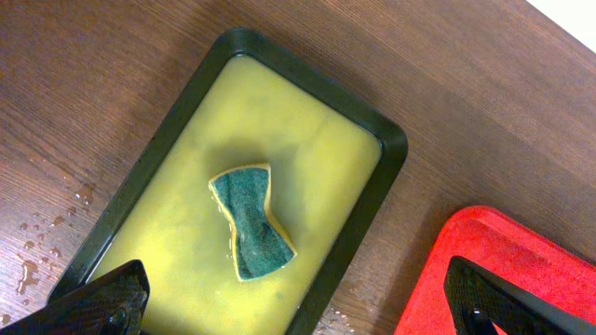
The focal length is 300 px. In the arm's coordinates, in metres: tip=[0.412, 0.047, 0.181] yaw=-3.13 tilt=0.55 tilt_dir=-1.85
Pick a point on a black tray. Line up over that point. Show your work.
Black tray: pixel (240, 41)
Spot straight below the gripper: (264, 222)
Gap right in the picture ≈ -0.023 m
Gap up in the picture ≈ 0.155 m
Picture right, in the arm's axes = (cos(yaw), sin(yaw)) = (cos(-3.13), sin(-3.13)) = (-1.000, -0.012)
Picture up, in the arm's axes = (-sin(yaw), cos(yaw)) = (0.012, -1.000)
Move = gap right · picture right + gap up · picture up = -0.023 · (-1.000, -0.012) + 0.155 · (0.012, -1.000) = (0.025, -0.155) m
Goal = tip + move = (0.412, 0.047) + (0.025, -0.155) = (0.437, -0.108) m
Distance to move = √(0.025² + (-0.155)²) = 0.157 m
Lined up already (within 0.02 m)? 0.157 ≥ 0.02, so no
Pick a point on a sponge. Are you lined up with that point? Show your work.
Sponge: pixel (264, 250)
Spot straight below the gripper: (264, 222)
Gap right in the picture ≈ 0.000 m
Gap up in the picture ≈ -0.023 m
Picture right, in the arm's axes = (cos(yaw), sin(yaw)) = (cos(-3.13), sin(-3.13)) = (-1.000, -0.012)
Picture up, in the arm's axes = (-sin(yaw), cos(yaw)) = (0.012, -1.000)
Move = gap right · picture right + gap up · picture up = 0.000 · (-1.000, -0.012) + (-0.023) · (0.012, -1.000) = (0.000, 0.023) m
Goal = tip + move = (0.412, 0.047) + (0.000, 0.023) = (0.412, 0.070) m
Distance to move = √(0.000² + 0.023²) = 0.023 m
Lined up (within 0.02 m)? 0.023 ≥ 0.02, so no
